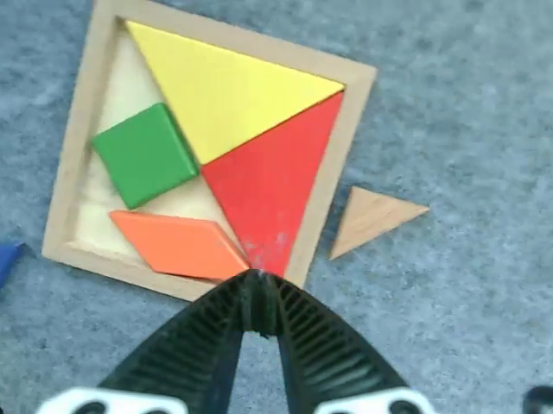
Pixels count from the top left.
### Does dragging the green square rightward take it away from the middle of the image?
no

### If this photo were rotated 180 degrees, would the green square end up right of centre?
yes

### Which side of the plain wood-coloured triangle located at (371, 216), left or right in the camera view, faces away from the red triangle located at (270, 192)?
right

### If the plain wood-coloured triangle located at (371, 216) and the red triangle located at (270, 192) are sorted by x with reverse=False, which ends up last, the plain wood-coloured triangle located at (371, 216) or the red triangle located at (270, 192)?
the plain wood-coloured triangle

